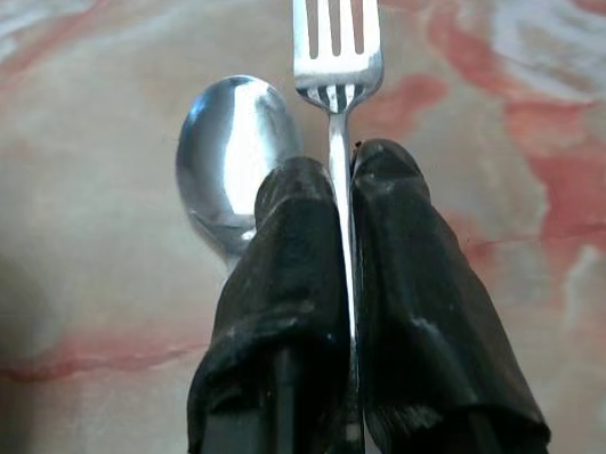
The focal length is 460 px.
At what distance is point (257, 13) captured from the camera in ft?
0.680

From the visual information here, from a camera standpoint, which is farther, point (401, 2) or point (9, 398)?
point (401, 2)

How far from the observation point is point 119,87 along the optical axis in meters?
0.175

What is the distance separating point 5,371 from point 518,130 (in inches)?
7.06

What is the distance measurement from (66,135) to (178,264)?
6.8 cm

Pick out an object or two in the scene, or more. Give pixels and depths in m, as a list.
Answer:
- fork (339,69): 0.119 m

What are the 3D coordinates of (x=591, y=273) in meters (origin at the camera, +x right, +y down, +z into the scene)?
(0.088, 0.014, 0.137)

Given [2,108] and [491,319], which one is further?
[2,108]

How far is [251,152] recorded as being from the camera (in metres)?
0.133

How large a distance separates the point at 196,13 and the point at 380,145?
0.481 ft

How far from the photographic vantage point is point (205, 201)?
0.132 meters

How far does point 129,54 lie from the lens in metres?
0.187

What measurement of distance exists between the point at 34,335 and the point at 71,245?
0.027 meters

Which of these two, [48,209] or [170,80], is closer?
[48,209]

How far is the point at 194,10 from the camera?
0.678ft

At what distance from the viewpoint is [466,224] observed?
145 mm

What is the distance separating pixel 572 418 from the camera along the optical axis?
0.371 ft

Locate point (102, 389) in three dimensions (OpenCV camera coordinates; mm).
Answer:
(-49, 39, 114)
